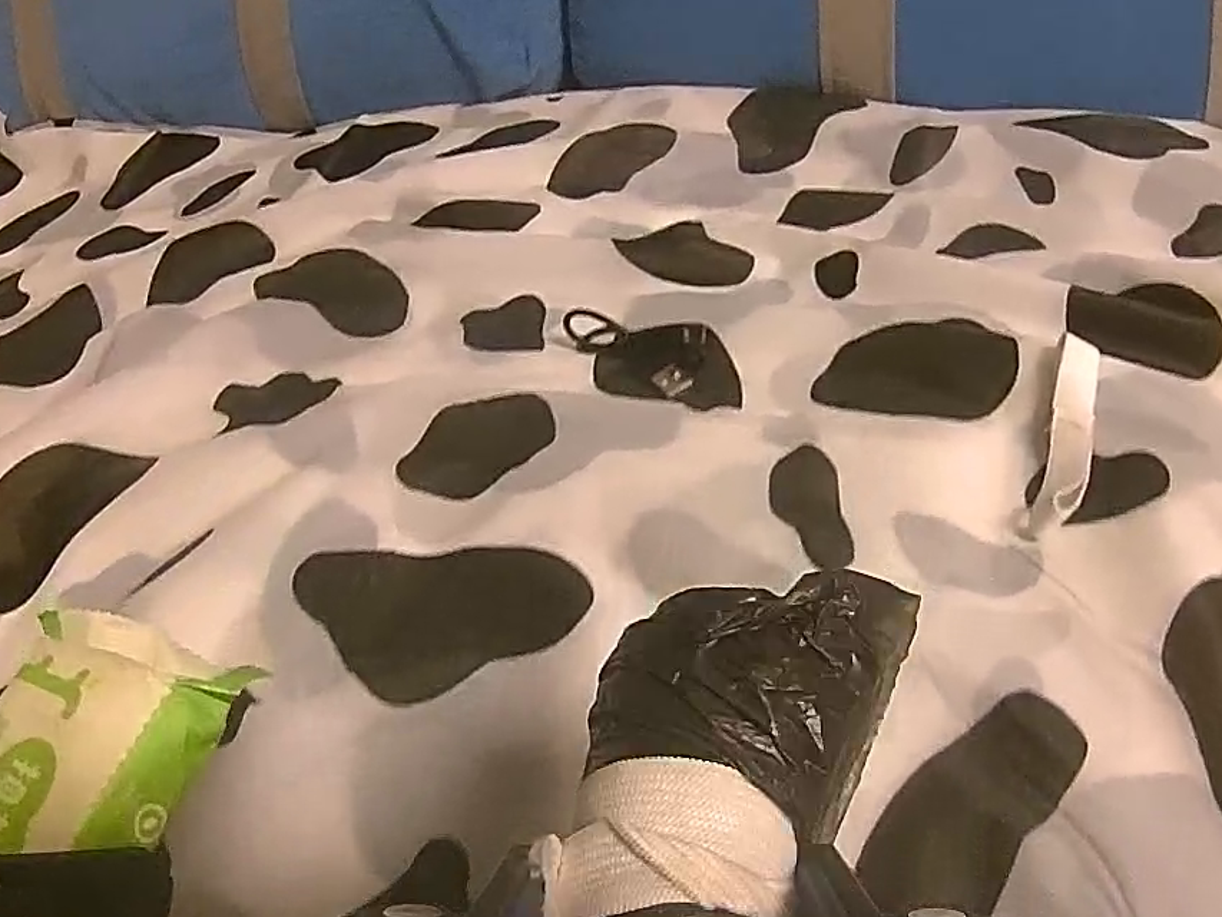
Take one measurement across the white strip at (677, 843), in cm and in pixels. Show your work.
Real size ≈ 3.2 cm
Edge pixels: (531, 853), (793, 836)
Size in the image = √((793 − 531)² + (853 − 836)²) = 263 px
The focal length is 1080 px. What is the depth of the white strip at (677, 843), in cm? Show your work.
Distance = focal length × real size ÷ size in the image = 1080 × 3.2 ÷ 263 = 13.1 cm
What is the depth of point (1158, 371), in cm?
37.5
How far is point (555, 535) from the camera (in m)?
0.358
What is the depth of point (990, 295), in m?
0.421
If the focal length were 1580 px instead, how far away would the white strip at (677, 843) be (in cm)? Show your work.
Distance = focal length × real size ÷ size in the image = 1580 × 3.2 ÷ 263 = 19.2 cm
